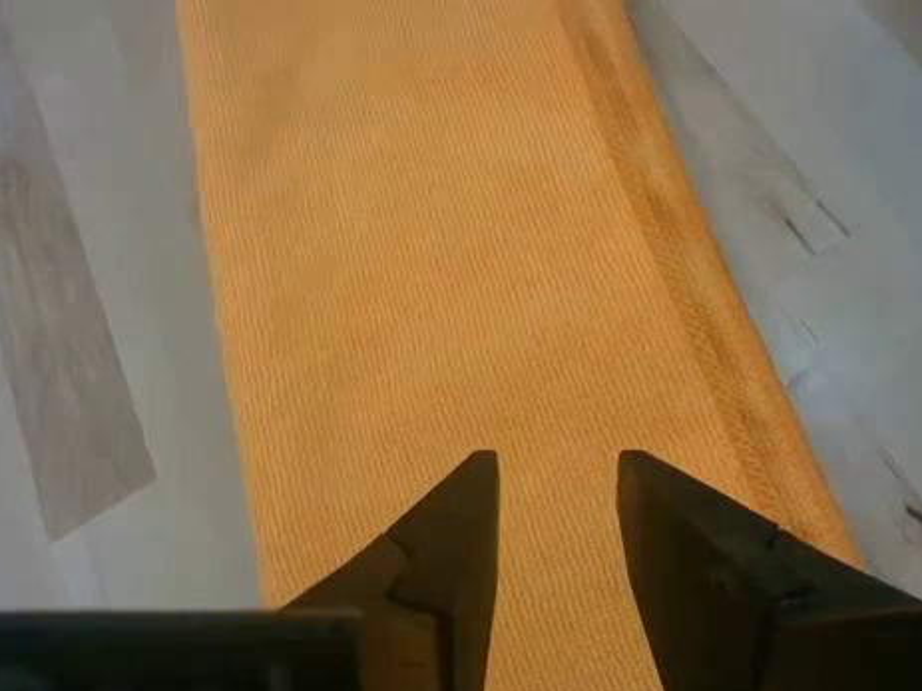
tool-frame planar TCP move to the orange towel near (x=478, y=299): 1.6 cm left, 0.5 cm up
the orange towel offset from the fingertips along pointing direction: 9.3 cm
